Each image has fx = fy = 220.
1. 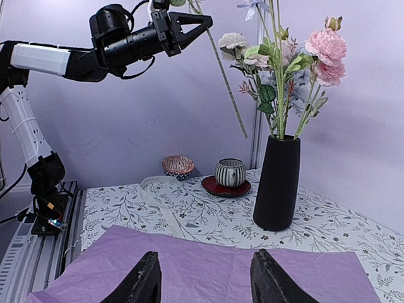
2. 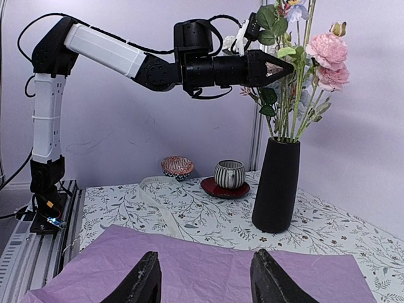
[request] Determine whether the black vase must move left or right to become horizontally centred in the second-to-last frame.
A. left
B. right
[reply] A. left
